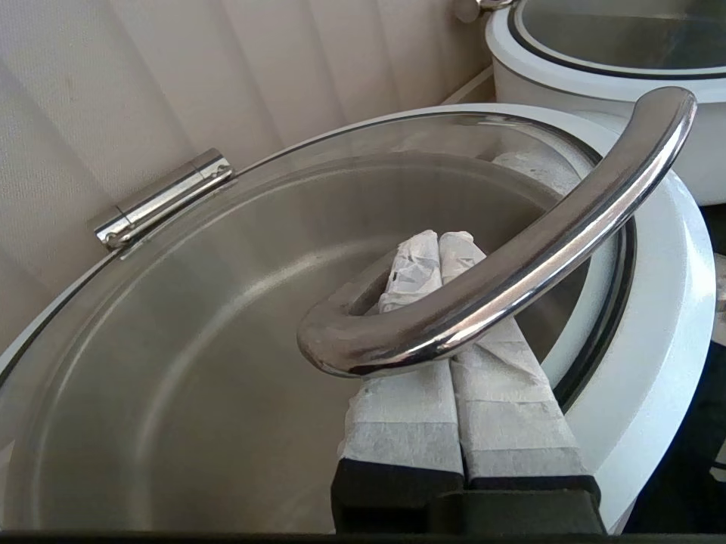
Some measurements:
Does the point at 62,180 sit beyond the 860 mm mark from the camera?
no
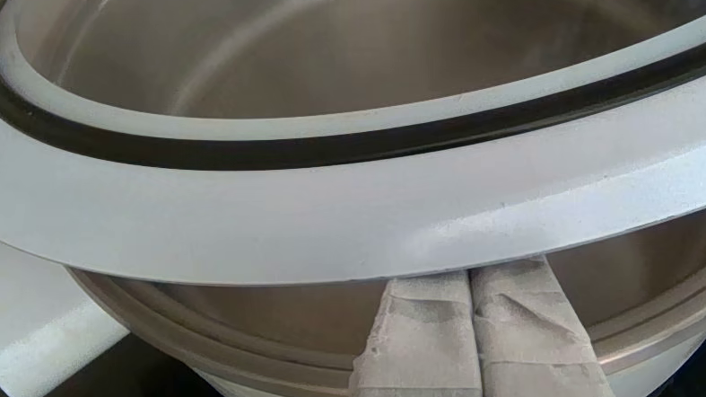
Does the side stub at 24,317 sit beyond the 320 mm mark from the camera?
no
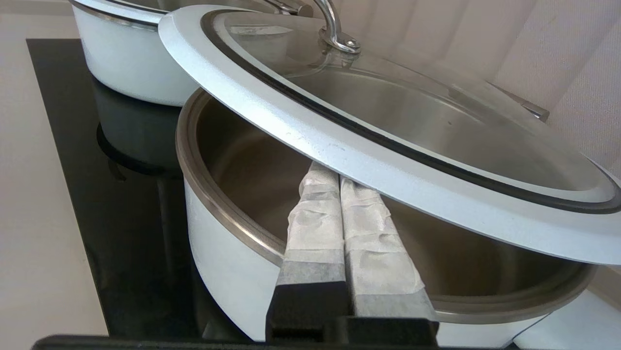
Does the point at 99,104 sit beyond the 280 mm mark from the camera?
yes
